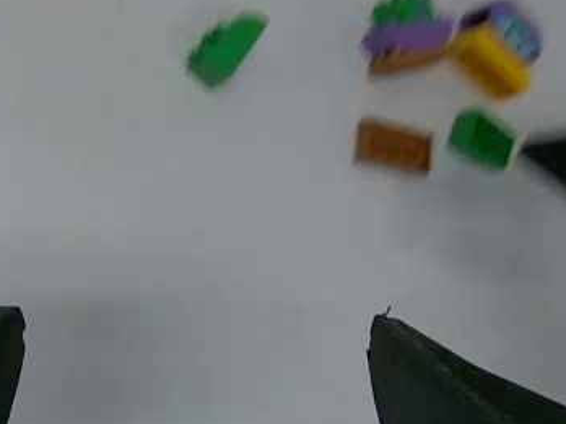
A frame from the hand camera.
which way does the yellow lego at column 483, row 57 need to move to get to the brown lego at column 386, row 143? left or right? left
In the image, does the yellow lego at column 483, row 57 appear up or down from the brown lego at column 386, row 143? up
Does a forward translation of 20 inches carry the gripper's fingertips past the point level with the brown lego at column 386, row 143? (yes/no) yes
